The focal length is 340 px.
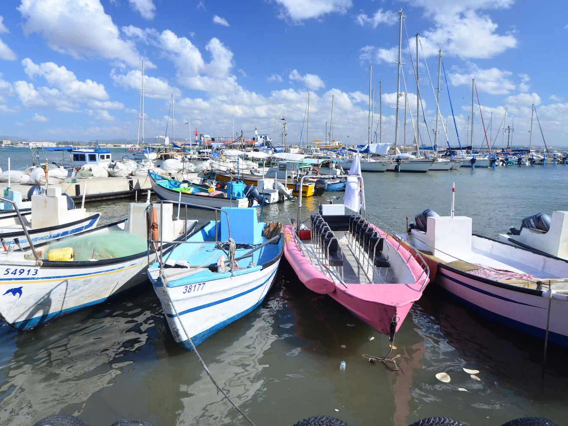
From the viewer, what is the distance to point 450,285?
819cm

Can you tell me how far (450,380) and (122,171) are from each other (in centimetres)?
3033

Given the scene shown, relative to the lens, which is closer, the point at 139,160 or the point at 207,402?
the point at 207,402

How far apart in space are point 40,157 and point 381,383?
8697 centimetres

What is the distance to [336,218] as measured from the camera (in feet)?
35.9

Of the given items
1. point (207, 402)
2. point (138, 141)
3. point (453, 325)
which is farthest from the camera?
point (138, 141)

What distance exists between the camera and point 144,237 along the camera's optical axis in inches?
377

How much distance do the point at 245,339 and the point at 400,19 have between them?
53.2 m

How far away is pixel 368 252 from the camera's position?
8503 mm

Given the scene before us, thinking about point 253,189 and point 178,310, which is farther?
point 253,189

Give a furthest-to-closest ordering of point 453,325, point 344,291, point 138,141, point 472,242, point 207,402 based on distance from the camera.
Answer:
point 138,141
point 472,242
point 453,325
point 344,291
point 207,402

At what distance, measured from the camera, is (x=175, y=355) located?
6.15 meters

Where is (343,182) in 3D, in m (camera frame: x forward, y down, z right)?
(32.54, -2.96, 5.73)

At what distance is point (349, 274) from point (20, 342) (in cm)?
698

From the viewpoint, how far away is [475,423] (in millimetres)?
4695

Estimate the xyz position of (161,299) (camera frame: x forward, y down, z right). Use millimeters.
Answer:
(5630, 1442, -2036)

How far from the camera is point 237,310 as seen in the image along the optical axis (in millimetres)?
7011

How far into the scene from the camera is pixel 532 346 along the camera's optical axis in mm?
6369

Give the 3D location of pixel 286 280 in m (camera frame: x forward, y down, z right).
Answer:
(9.91, 1.99, 0.08)

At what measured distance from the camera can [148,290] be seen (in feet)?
29.4

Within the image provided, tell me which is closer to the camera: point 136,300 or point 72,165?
point 136,300

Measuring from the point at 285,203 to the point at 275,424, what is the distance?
73.5ft

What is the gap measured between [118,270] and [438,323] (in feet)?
24.1
